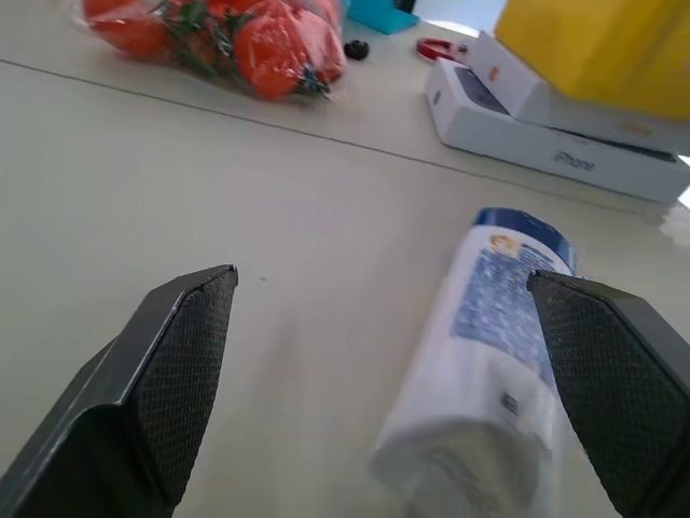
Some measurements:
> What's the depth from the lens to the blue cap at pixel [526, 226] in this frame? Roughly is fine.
around 18 centimetres
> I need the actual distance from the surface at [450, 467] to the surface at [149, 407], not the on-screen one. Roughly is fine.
around 8 centimetres
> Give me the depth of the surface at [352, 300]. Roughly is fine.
around 16 centimetres
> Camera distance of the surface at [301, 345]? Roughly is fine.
around 14 centimetres
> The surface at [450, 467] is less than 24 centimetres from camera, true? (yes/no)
yes
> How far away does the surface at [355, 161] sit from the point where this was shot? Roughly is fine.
around 25 centimetres
